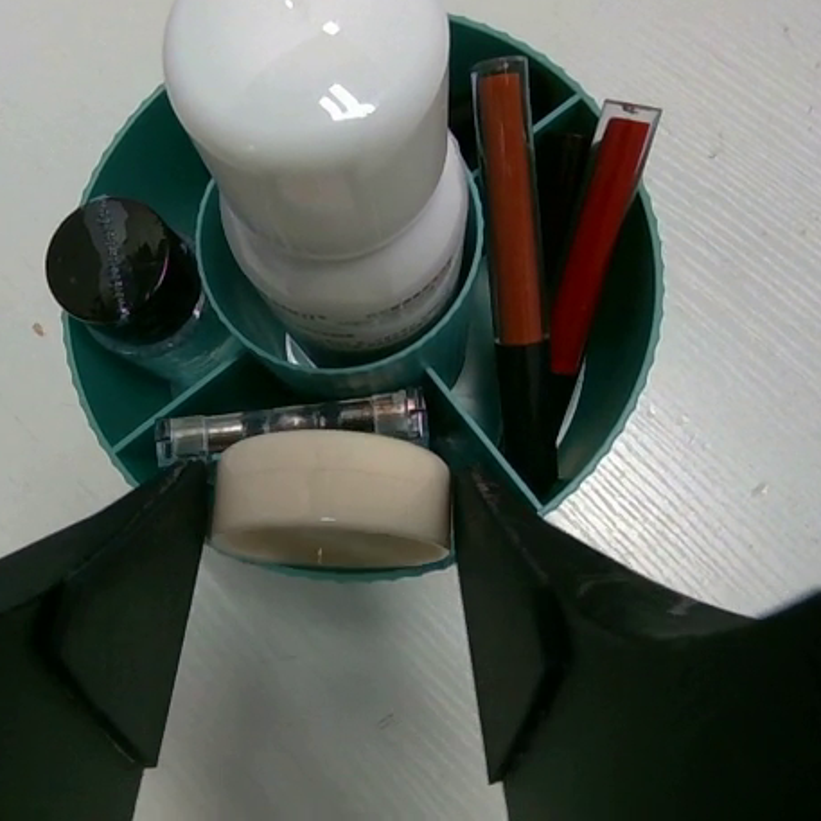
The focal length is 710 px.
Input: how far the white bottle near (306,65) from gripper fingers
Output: 0.088 meters
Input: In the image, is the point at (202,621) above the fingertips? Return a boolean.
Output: false
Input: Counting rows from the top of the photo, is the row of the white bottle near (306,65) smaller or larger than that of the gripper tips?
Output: smaller
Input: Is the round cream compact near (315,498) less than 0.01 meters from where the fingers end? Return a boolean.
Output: false
